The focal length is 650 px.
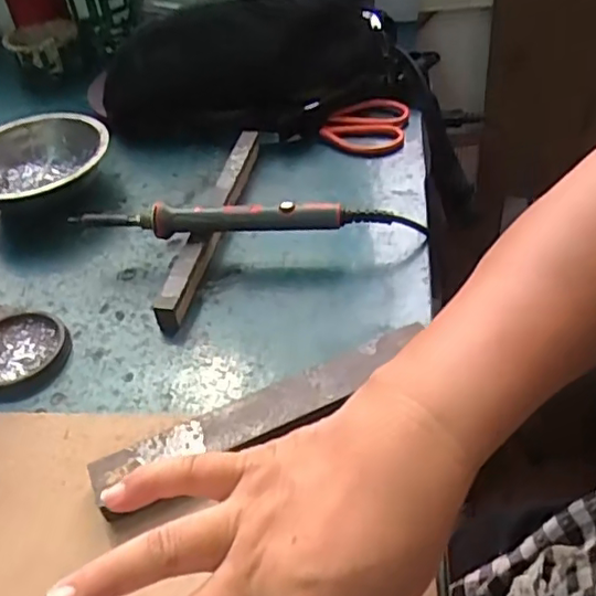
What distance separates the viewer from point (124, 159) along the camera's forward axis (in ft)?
1.918

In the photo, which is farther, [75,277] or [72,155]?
[72,155]

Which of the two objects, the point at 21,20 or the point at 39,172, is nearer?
the point at 39,172

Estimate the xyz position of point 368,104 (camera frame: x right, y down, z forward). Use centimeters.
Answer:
(6.2, -17.1, 57.7)

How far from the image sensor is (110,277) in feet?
1.586

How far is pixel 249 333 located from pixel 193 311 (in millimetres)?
47

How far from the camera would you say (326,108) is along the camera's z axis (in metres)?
0.569

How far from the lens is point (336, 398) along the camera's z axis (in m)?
0.364

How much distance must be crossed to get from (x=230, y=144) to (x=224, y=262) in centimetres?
14.6

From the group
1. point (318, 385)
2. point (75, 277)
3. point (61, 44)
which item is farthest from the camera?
point (61, 44)

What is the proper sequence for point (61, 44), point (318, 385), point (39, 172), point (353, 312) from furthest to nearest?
point (61, 44)
point (39, 172)
point (353, 312)
point (318, 385)

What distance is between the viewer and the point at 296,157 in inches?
22.17

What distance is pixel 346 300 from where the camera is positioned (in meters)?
0.449

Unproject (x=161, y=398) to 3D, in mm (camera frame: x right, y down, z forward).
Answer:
(-83, 62, 400)

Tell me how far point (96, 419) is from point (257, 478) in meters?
0.169

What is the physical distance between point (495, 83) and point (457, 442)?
23.66 inches

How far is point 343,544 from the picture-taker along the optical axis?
0.226m

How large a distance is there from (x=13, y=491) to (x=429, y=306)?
0.274 meters

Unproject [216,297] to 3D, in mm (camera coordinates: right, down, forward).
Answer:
(-57, 0, 456)

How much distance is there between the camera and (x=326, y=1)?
0.574 m

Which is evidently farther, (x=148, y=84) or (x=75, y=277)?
(x=148, y=84)

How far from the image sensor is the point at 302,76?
58.3cm

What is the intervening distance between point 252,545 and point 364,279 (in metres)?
0.258
